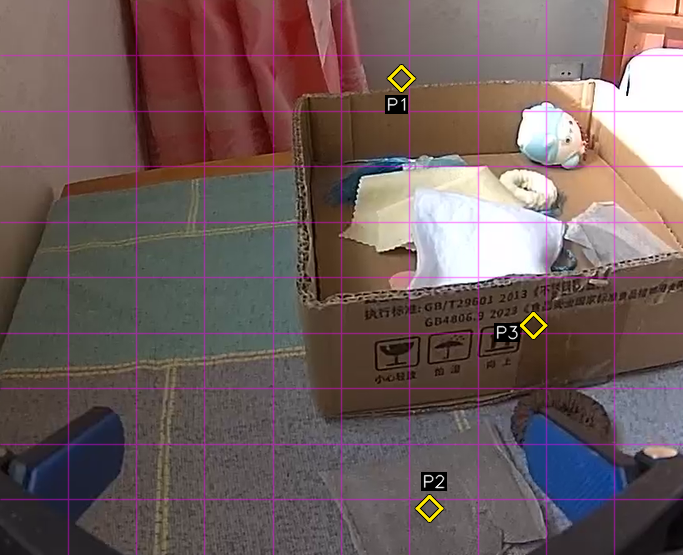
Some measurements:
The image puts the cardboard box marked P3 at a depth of 274 millimetres.
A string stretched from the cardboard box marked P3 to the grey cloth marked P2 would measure 94 millimetres.
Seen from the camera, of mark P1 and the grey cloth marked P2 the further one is mark P1.
